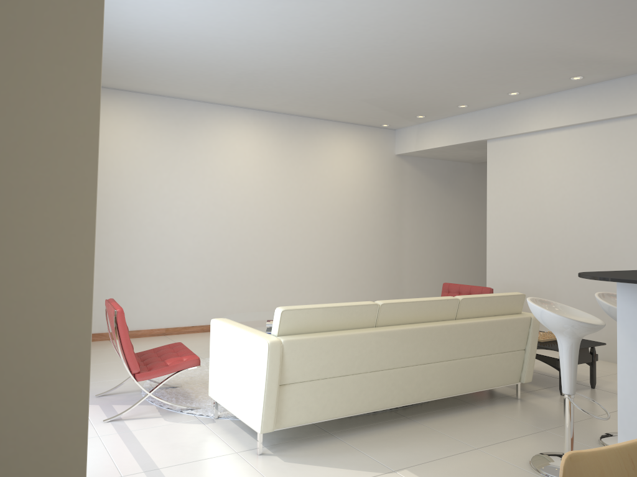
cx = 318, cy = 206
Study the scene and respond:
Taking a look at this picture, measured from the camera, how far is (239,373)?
12.0ft

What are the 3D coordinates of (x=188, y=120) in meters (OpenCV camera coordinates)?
(-1.78, -1.17, 7.55)

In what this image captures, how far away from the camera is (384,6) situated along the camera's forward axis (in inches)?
171

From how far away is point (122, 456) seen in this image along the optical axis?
11.1 feet

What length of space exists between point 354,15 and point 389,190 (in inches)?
200

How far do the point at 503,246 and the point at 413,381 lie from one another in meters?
4.03

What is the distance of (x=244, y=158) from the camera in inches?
313

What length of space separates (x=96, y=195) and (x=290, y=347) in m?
2.24

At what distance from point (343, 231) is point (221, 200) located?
7.00 feet

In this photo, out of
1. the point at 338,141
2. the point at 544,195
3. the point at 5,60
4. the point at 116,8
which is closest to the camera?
the point at 5,60

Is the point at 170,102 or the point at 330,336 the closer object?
the point at 330,336

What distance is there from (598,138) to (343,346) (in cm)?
452

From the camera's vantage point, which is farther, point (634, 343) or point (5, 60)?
point (634, 343)

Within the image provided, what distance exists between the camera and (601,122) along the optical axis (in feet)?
21.0

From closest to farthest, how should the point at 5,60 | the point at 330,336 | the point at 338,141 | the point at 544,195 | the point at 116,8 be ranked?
1. the point at 5,60
2. the point at 330,336
3. the point at 116,8
4. the point at 544,195
5. the point at 338,141

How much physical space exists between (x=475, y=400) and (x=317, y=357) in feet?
6.15

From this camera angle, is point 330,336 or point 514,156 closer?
point 330,336

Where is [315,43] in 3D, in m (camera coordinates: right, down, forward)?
(-0.03, -1.54, 5.23)

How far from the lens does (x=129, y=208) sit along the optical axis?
7.10m

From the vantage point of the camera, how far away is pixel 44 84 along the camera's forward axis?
4.43 feet

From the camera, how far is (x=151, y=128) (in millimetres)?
7275

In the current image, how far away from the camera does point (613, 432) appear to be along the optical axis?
387cm

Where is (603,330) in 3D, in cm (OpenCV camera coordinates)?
(325, 142, 629)
